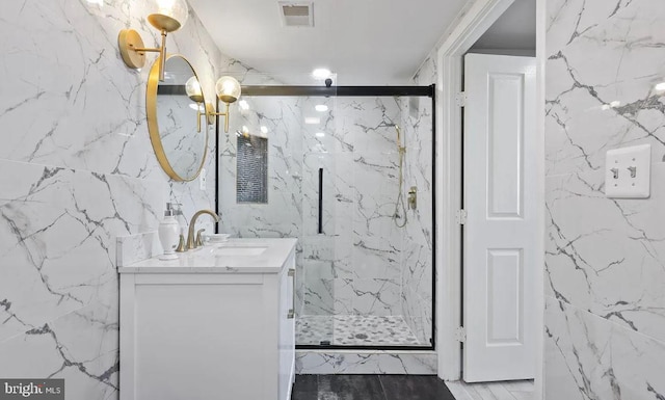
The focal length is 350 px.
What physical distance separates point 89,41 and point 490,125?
83.3 inches

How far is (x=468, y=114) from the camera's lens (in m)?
2.23

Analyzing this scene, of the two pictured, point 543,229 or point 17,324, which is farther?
point 543,229

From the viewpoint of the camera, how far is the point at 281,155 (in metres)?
2.57

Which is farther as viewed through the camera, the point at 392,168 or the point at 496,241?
the point at 392,168

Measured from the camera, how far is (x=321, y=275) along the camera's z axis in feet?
8.92

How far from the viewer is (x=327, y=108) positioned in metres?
2.68

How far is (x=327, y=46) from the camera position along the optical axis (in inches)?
101

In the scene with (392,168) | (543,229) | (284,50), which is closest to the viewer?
(543,229)

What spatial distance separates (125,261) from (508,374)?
2298mm

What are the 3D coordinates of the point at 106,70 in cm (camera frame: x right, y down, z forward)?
(-81, -46, 124)

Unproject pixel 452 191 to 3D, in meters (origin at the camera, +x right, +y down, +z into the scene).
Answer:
(0.79, -0.05, 2.27)

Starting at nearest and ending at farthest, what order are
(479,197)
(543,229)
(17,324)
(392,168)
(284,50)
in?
(17,324)
(543,229)
(479,197)
(284,50)
(392,168)

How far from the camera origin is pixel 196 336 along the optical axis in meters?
1.33

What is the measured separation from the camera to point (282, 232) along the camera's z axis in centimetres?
258

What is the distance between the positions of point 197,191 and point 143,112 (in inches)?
29.2

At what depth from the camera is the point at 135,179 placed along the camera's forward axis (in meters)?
1.44

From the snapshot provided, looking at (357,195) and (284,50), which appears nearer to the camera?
(284,50)

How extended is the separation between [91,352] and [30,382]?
246 millimetres

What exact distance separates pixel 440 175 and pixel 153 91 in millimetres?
1742

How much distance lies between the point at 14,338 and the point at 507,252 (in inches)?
92.7

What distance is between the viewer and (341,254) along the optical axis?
3408mm

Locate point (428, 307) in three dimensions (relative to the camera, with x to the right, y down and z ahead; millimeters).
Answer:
(713, 794, 2576)
